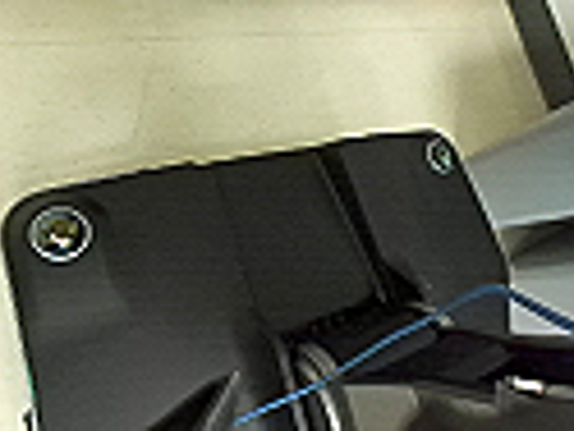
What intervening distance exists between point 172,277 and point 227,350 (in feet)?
0.325

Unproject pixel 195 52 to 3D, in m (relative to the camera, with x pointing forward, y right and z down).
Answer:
(0.854, -0.187, -0.333)

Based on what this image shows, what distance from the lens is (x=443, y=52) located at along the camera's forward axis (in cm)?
116.8

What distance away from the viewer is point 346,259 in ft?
1.880

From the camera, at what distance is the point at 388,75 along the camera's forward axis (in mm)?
1067

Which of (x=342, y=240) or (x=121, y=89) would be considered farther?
(x=121, y=89)

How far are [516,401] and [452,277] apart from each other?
373 mm

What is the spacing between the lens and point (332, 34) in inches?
40.06

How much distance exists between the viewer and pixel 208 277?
0.467 meters

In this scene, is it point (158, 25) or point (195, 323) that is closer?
point (195, 323)

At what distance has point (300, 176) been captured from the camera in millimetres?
606

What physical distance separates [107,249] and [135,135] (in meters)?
0.387

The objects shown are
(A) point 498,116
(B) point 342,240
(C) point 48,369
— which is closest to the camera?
(C) point 48,369

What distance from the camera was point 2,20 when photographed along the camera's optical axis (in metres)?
0.720

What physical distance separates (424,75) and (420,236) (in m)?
0.691

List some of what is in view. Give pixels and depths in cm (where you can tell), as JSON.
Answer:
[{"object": "dark bar", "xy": [544, 48], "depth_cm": 124.3}, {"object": "pale beige floor", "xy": [199, 80], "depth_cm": 84.7}, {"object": "round fitting", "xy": [61, 231], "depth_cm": 41.8}, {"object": "thin blue cable", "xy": [406, 332]}]

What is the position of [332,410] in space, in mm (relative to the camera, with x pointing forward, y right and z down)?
(378, 42, 178)

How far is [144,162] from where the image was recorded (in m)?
0.766
